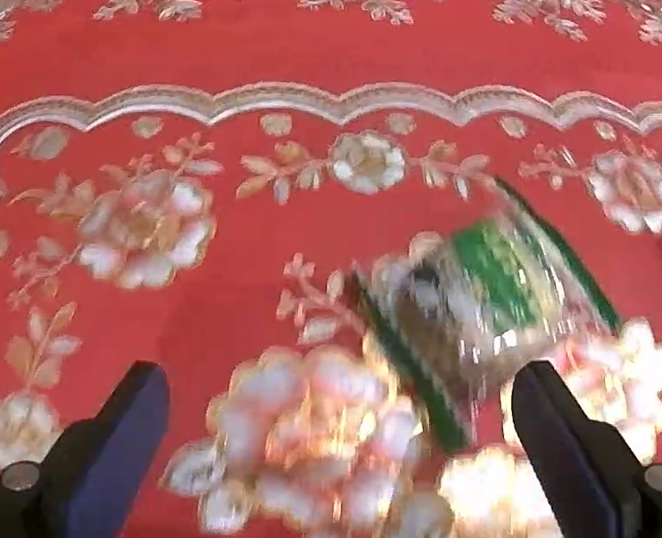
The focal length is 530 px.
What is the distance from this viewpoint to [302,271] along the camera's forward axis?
0.175 m

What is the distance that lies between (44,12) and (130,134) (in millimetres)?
113

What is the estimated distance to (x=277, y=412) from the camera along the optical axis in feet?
0.506

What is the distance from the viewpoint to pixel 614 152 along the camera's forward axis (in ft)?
0.700

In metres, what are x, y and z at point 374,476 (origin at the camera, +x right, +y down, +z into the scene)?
(0.012, 0.061, 0.148)

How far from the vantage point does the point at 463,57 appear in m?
0.230

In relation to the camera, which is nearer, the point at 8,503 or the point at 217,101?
the point at 8,503

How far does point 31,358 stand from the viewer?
15.2cm

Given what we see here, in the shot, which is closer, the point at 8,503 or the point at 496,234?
the point at 8,503

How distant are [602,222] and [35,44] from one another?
27.4 cm

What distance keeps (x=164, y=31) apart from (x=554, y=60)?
0.637 ft

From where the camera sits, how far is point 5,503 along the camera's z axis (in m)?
0.066

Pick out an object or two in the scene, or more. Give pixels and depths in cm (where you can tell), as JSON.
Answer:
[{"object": "green-and-clear snack packet", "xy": [477, 314]}, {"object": "round table", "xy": [313, 47], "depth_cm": 22.4}]

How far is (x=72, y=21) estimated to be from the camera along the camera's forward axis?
0.224 meters

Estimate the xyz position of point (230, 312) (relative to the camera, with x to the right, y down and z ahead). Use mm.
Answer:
(-32, 14, 167)

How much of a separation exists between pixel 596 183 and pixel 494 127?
5.1 cm

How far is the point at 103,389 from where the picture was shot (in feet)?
0.496

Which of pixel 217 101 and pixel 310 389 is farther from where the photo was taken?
pixel 217 101
